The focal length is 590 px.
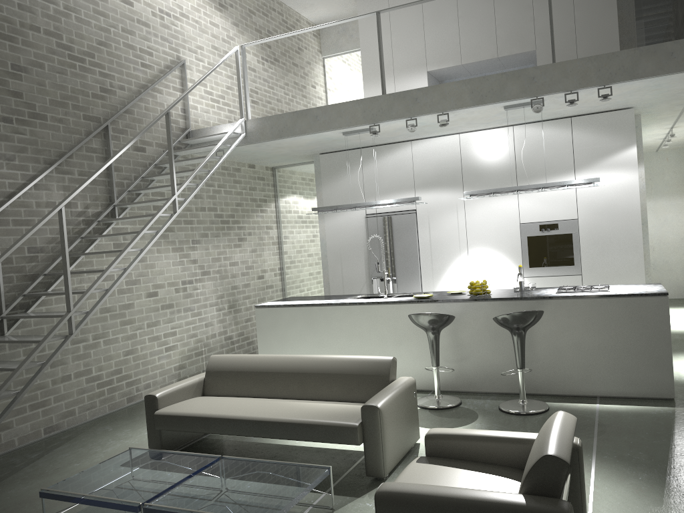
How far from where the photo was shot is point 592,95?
6.24 m

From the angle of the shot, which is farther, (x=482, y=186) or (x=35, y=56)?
(x=482, y=186)

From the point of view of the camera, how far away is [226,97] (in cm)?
878

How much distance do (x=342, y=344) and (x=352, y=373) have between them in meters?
1.91

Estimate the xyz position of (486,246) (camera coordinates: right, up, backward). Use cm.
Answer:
(192, 14, -785)

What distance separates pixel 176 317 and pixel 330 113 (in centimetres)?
319

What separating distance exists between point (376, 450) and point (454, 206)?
4.62m

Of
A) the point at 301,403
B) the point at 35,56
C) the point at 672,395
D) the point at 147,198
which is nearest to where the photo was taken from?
the point at 301,403

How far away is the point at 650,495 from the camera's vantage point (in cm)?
356

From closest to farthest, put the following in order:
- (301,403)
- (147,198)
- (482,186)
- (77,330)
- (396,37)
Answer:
1. (301,403)
2. (77,330)
3. (147,198)
4. (482,186)
5. (396,37)

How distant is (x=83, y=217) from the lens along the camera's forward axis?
20.6 feet

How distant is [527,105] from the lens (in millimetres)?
6365

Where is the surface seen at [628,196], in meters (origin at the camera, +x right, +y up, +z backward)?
(3.44, 0.72, -7.12)

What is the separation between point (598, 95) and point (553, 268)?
7.88 feet

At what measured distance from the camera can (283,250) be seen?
988cm

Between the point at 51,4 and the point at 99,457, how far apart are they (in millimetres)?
4504

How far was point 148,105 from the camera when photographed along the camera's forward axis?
728 centimetres

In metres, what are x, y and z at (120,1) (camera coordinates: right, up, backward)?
(-2.60, 2.99, -6.96)

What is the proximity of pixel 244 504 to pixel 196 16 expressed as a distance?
7.03 meters

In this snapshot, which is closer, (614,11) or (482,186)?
(482,186)

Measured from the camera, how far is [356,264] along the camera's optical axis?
8645mm

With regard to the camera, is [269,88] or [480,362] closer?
[480,362]

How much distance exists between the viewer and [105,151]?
21.7ft
